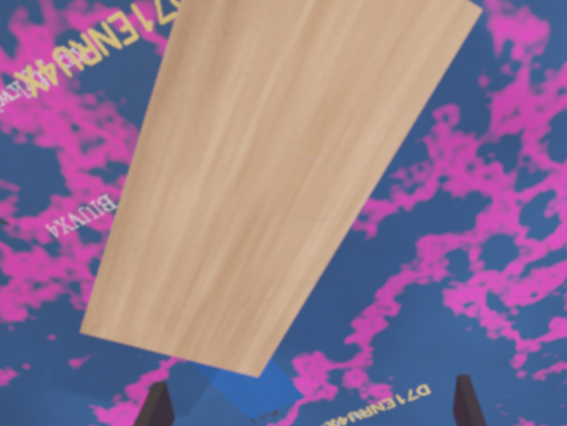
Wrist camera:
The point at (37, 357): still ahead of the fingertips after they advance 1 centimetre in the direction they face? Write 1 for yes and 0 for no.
1
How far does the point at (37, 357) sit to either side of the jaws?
Left 9.5 centimetres
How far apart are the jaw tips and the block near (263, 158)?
Around 6.7 centimetres
